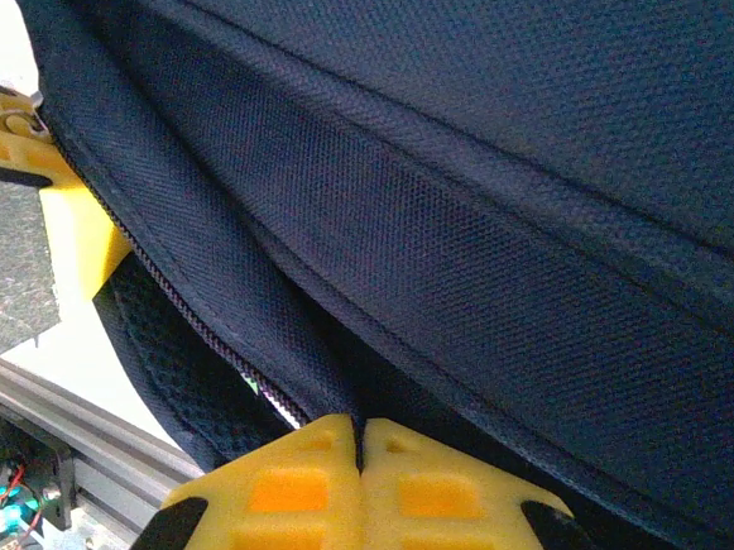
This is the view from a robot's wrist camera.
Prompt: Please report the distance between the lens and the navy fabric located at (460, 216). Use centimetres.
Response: Estimated at 7.5 cm.

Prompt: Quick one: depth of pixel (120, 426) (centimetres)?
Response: About 32.6 cm from the camera.

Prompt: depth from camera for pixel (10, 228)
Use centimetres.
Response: 9.8 cm, roughly.

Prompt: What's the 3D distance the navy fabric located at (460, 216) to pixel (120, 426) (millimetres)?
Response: I get 327 mm.

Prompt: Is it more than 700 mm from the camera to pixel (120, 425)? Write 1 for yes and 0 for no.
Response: 0

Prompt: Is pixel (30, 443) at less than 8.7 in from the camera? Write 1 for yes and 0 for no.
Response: 0

